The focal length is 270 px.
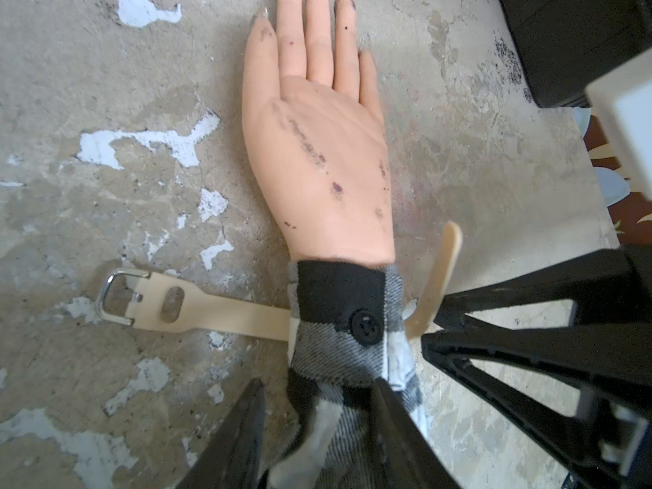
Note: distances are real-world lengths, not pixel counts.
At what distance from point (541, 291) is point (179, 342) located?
0.162 metres

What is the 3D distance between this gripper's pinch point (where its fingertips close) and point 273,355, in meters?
0.048

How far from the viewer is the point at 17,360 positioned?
0.093 m

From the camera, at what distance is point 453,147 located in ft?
0.808

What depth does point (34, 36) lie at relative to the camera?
4.33 inches

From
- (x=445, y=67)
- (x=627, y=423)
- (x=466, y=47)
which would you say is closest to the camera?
(x=627, y=423)

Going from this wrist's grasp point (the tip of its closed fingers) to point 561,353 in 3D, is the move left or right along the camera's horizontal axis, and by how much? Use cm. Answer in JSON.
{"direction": "right", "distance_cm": 8.3}

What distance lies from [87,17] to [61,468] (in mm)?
174

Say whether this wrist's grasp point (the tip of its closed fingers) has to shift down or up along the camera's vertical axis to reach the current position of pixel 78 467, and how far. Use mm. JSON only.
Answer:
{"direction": "down", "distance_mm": 26}

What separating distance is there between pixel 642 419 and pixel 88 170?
213mm

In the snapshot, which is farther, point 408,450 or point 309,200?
point 309,200

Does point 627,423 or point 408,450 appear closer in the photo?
point 408,450

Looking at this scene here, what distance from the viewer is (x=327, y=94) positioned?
14.7cm

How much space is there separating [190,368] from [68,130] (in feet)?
0.351

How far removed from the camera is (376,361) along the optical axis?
99 mm

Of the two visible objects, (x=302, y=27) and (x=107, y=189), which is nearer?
(x=107, y=189)

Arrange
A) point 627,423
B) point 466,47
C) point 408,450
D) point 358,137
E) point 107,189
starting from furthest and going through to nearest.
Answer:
point 466,47
point 358,137
point 107,189
point 627,423
point 408,450

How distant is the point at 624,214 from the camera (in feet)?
1.490

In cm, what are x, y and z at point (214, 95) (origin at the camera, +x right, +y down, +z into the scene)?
(-6.0, -7.5, 14.4)

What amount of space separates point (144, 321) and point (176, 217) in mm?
44

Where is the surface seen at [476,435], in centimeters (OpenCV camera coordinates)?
(10.7, 12.8, 20.0)

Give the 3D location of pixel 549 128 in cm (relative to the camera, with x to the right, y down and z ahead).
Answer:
(29.1, -14.2, 36.2)

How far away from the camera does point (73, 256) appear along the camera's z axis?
4.14 inches

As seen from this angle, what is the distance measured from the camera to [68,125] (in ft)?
0.364

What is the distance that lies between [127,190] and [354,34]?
0.521 ft

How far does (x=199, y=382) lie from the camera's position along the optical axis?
12.0cm

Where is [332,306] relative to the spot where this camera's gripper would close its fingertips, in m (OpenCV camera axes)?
(0.005, -0.027, 0.008)
